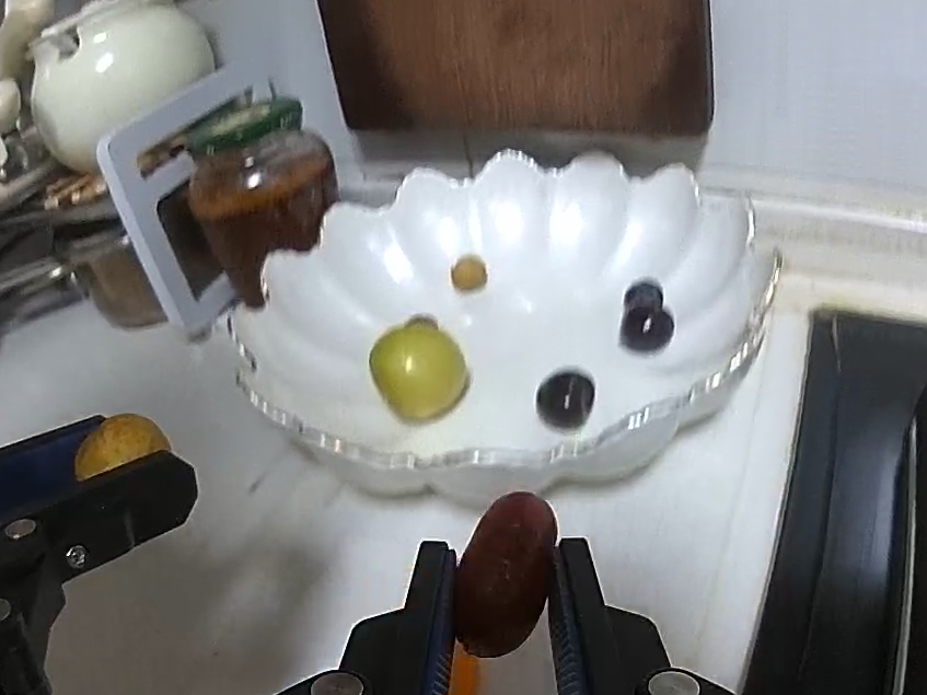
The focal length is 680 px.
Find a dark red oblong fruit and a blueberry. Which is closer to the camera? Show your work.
Dark red oblong fruit: at (500, 575), depth ≈ 11.5 cm
Blueberry: at (567, 392), depth ≈ 31.6 cm
Depths: 11.5 < 31.6
Closer: dark red oblong fruit
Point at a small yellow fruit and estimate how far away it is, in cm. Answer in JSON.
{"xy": [117, 442], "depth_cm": 14.1}
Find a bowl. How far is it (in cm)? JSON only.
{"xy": [560, 239], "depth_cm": 44.6}
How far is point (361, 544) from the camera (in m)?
0.30
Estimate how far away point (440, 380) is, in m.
0.33
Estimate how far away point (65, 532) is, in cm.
11.3
